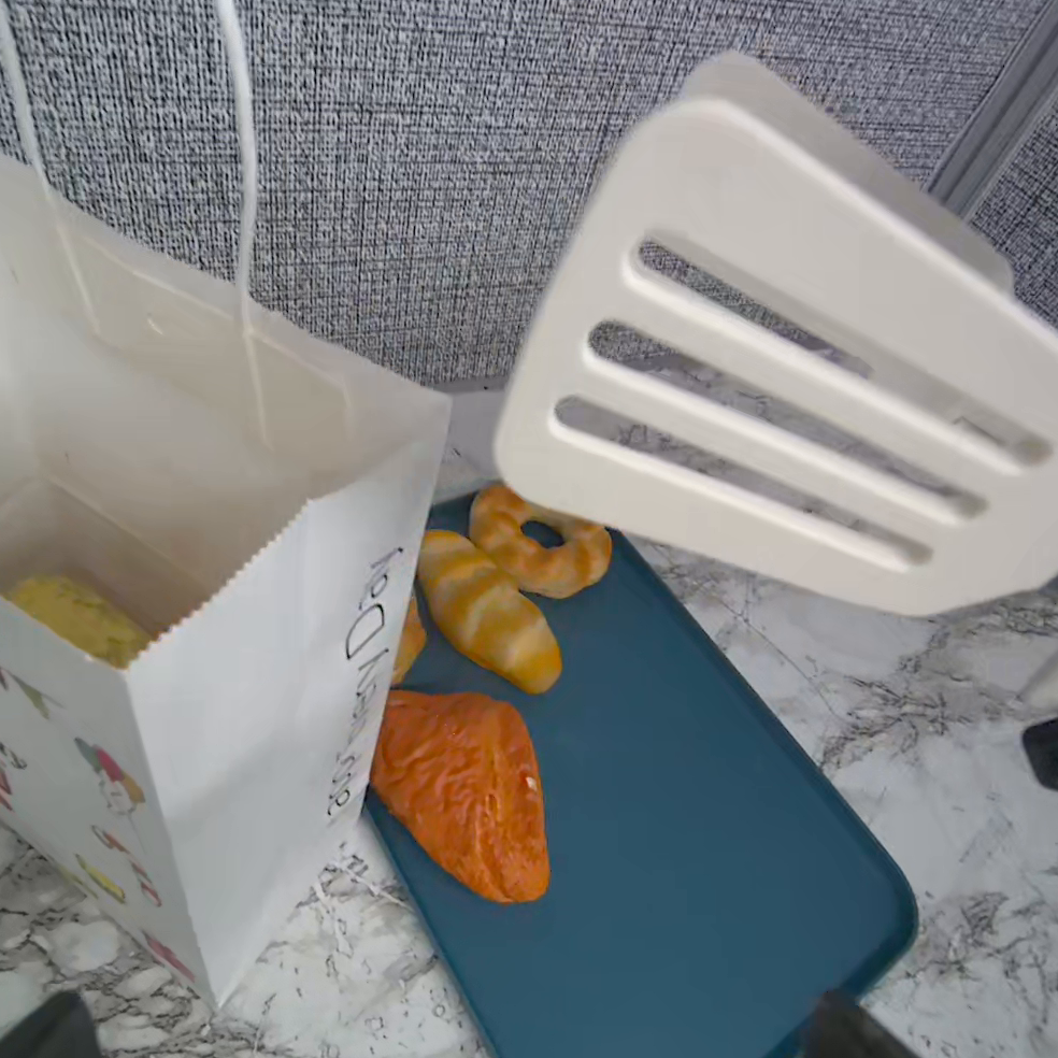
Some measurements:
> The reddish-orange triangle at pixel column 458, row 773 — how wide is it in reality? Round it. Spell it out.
Three inches.
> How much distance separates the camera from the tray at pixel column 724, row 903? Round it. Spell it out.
Sixteen inches.
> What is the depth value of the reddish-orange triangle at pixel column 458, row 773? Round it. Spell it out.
Fifteen inches.
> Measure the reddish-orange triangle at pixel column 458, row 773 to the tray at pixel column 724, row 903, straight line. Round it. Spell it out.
Seven inches.
